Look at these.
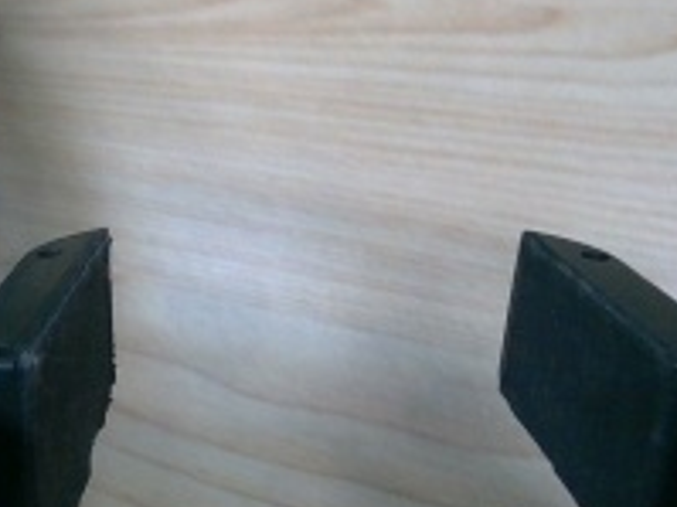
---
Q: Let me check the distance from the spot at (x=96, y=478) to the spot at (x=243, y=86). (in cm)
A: 10.3 centimetres
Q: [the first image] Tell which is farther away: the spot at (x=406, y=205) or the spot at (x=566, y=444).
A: the spot at (x=406, y=205)
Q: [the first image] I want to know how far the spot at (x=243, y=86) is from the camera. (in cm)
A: 19.1 centimetres
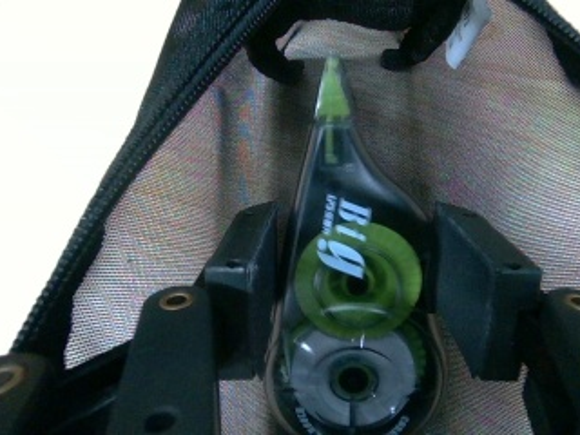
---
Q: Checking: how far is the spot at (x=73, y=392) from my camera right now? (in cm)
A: 6.4 centimetres
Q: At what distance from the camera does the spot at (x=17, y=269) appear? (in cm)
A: 14.7 centimetres
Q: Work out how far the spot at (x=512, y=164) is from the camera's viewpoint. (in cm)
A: 13.2 centimetres
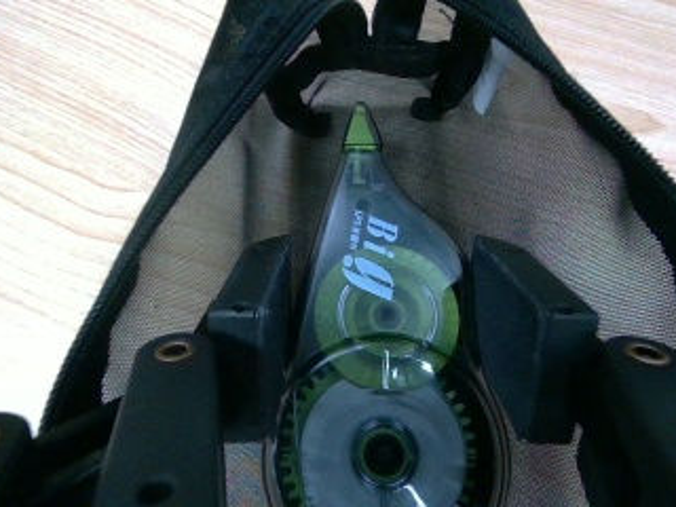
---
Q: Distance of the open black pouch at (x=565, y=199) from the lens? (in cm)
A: 15.2 centimetres
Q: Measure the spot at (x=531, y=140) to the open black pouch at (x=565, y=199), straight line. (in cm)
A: 2.4 centimetres
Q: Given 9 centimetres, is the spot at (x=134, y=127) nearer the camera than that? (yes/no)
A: no
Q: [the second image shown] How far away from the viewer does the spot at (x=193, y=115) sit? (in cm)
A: 15.0 centimetres
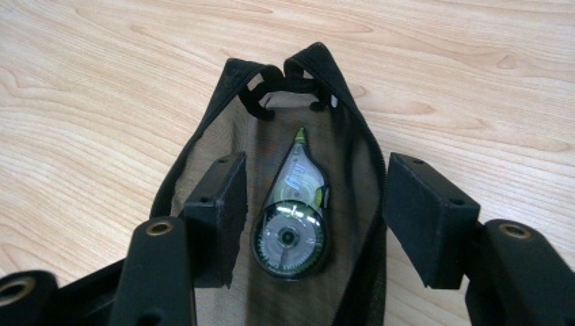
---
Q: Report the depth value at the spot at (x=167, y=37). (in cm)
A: 29.3 centimetres
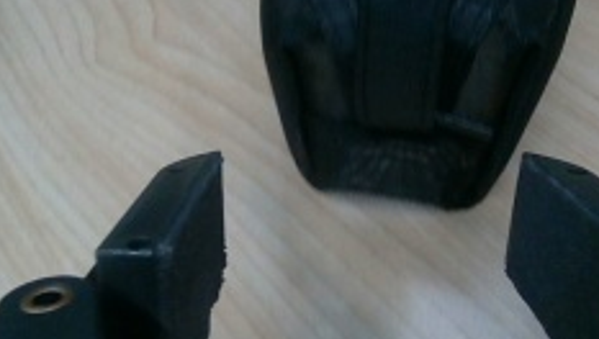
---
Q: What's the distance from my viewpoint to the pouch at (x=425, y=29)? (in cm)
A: 11.8 centimetres
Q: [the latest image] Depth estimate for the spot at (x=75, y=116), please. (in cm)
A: 20.9 centimetres
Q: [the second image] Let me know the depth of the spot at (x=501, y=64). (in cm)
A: 13.9 centimetres
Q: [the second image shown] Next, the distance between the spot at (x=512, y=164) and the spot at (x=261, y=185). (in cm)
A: 8.8 centimetres
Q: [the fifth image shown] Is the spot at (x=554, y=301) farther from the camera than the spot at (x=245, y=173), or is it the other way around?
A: the spot at (x=245, y=173)
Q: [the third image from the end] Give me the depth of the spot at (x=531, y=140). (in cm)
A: 15.9 centimetres
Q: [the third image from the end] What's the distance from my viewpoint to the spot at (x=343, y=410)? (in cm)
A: 7.9 centimetres
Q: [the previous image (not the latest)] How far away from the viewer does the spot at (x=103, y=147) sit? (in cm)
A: 25.0 centimetres
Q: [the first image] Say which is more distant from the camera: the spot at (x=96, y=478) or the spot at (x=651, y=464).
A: the spot at (x=96, y=478)
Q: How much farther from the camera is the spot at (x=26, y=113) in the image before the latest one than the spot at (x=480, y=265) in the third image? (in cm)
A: 19.0 centimetres
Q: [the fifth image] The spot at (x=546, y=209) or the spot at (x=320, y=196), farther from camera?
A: the spot at (x=320, y=196)
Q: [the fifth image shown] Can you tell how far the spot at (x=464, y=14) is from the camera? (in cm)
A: 12.0 centimetres
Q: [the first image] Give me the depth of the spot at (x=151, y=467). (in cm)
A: 14.6 centimetres
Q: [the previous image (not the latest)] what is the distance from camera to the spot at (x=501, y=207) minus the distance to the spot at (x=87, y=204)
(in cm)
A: -5.1 centimetres
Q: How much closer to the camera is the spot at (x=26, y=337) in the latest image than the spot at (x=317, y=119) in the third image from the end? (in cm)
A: 10.0 centimetres
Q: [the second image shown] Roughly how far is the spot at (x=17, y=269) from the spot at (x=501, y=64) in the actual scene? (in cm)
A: 19.1 centimetres
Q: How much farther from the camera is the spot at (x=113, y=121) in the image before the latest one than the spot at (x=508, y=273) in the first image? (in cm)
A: 9.9 centimetres
